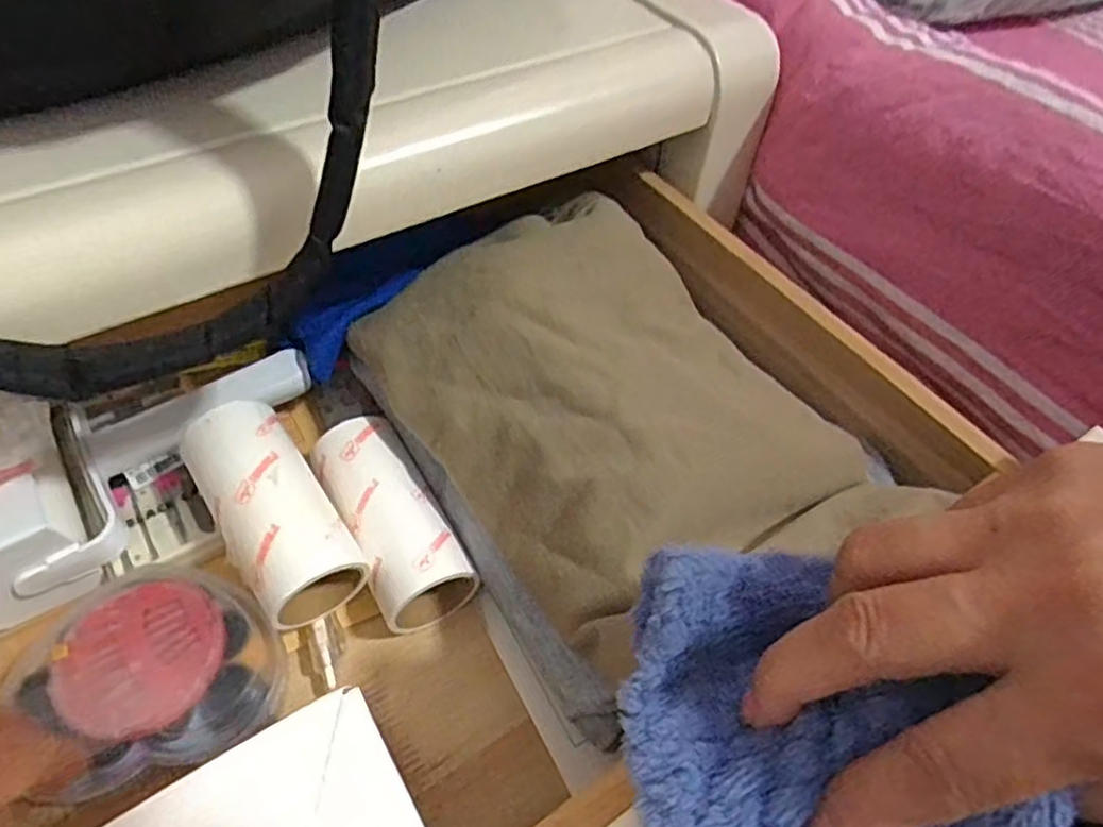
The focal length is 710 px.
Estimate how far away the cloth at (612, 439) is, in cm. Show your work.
Edge pixels: (349, 335), (951, 499)
Physical size ≈ 29.2 cm
Apparent size = √((951 - 349)² + (499 - 335)²) = 624 px
Depth = focal length × physical size / apparent size = 710 × 29.2 / 624 = 33.2 cm
